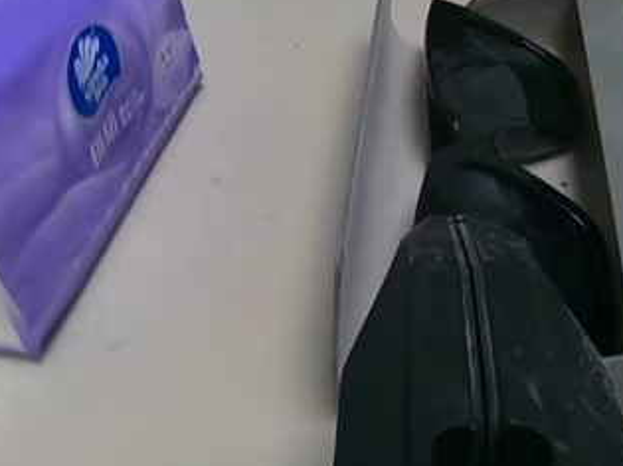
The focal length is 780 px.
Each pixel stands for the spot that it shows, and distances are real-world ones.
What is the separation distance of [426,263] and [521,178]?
10.2 centimetres

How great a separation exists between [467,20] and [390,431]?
0.631ft

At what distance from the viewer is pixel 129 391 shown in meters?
0.195

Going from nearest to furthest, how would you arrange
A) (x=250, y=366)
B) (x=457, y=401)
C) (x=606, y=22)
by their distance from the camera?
1. (x=457, y=401)
2. (x=250, y=366)
3. (x=606, y=22)

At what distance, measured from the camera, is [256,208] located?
23.3 cm

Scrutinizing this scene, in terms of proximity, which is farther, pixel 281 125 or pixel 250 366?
pixel 281 125

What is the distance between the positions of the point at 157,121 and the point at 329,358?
99 millimetres

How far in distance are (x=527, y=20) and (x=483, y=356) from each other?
196mm

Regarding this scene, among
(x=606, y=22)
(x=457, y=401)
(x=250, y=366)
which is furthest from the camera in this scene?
(x=606, y=22)

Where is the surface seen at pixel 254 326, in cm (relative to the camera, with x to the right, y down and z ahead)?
(-1.4, 2.4, 20.3)

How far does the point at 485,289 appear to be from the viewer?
9.6 cm

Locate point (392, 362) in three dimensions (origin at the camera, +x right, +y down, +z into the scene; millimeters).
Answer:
(9, 14, 87)

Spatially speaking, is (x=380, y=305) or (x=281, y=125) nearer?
(x=380, y=305)

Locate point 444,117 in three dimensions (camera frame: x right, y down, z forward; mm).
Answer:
(37, -33, 216)

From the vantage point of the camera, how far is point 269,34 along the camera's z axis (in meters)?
0.301

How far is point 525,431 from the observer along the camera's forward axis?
7.7 cm

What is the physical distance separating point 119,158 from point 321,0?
127mm

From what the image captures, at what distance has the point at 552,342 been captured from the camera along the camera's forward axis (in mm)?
88

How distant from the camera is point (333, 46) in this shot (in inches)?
11.35

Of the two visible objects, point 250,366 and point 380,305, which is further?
point 250,366

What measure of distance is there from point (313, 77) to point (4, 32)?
108 millimetres

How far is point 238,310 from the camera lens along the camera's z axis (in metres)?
0.207

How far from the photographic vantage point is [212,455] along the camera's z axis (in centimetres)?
18.0
